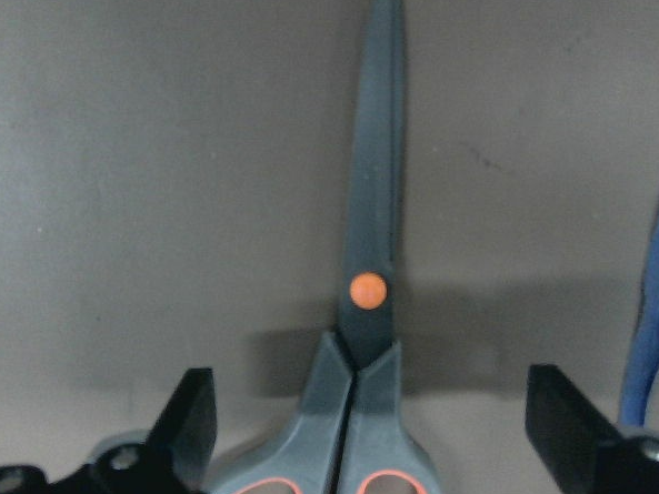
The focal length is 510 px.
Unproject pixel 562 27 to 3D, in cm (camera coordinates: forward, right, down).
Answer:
(14.1, 6.4, -6.0)

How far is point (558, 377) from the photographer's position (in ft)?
0.412

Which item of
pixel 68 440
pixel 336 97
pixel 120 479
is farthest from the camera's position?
pixel 68 440

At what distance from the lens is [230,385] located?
163 millimetres

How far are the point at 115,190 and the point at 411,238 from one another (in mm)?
89

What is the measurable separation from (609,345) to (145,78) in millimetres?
159

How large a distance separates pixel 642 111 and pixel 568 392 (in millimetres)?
83

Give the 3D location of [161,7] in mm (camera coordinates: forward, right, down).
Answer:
(142, -46, -66)

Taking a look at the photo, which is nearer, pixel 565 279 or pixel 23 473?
pixel 23 473

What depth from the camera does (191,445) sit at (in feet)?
0.372

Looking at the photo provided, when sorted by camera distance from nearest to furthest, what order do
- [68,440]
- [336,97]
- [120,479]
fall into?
[120,479] < [336,97] < [68,440]

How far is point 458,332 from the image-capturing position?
0.158 meters

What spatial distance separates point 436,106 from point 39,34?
4.46 inches

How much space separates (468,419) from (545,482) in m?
0.033

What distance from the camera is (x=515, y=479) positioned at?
163mm

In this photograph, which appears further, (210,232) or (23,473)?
(210,232)

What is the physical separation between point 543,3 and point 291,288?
107 mm

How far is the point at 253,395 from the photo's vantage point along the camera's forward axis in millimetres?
163

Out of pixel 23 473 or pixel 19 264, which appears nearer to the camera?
pixel 23 473

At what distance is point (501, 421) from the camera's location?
0.527ft

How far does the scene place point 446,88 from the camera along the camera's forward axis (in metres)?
0.144

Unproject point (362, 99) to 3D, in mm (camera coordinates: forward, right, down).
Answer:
(145, 9, -42)

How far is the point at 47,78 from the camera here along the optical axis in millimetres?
146
